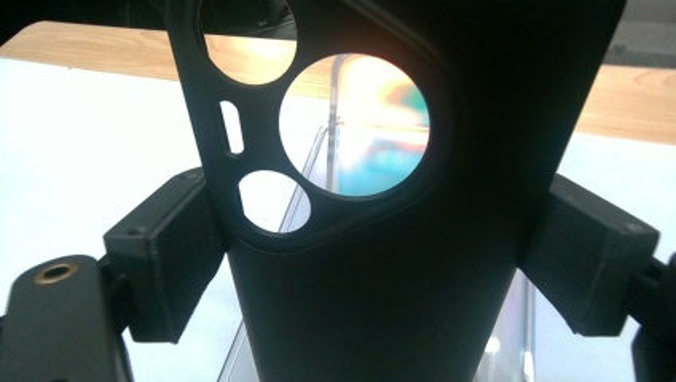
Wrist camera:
(1) Depth of the black phone case at (375,239) from the viewer? I need it in centimetres. No need to be exact. Answer in a sentence.
Solution: In camera coordinates, the black phone case at (375,239) has a depth of 8 cm.
(2) Which of pixel (118,190) and pixel (554,280) is at the greater distance from the camera? Answer in a sentence.
Solution: Given pixel (118,190) and pixel (554,280), the farther one from the lens is pixel (118,190).
(3) What's the range from the camera to pixel (397,269)? I need it in centimetres. No need to be exact. Answer in a sentence.
Solution: Relative to the camera, pixel (397,269) sits at a depth of 8 cm.
(4) What distance separates pixel (332,347) from the black phone case at (375,239)? I need it in centimetres. No need to be exact. Answer in a sentence.
Solution: The black phone case at (375,239) lies at a distance from pixel (332,347) of about 4 cm.
(5) how far away is pixel (657,104) from the camera in this shot
I need it in centimetres. No need to be exact. Answer in a sentence.
Solution: The range from the camera to pixel (657,104) is 27 cm.
(6) Give me the depth of pixel (332,347). I need it in centimetres. No need to be exact. Answer in a sentence.
Solution: The range from the camera to pixel (332,347) is 10 cm.
(7) I want to know how far pixel (633,145) is from the camera. I need it in centimetres. No need to be exact. Answer in a sentence.
Solution: The z-distance from the camera to pixel (633,145) is 23 cm.
